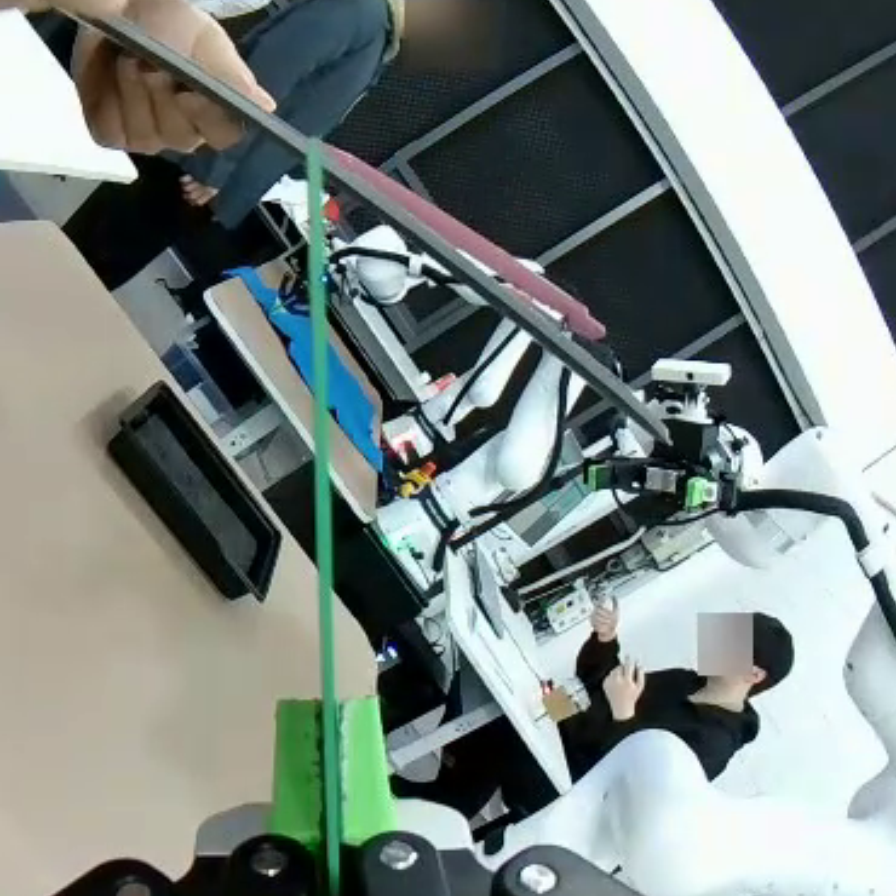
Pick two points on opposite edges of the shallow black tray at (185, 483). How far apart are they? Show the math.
True size ≈ 18.6 cm
Edges: (129, 407), (267, 582)
Apparent size = √((267 − 129)² + (582 − 407)²) = 223 px
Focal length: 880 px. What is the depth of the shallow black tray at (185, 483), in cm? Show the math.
Distance = focal length × true size / apparent size = 880 × 18.6 / 223 = 73.4 cm
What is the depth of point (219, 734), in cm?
58.6
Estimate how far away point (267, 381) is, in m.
1.798
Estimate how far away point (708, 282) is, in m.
4.391
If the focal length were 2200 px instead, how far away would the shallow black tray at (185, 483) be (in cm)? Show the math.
Distance = focal length × true size / apparent size = 2200 × 18.6 / 223 = 183.5 cm
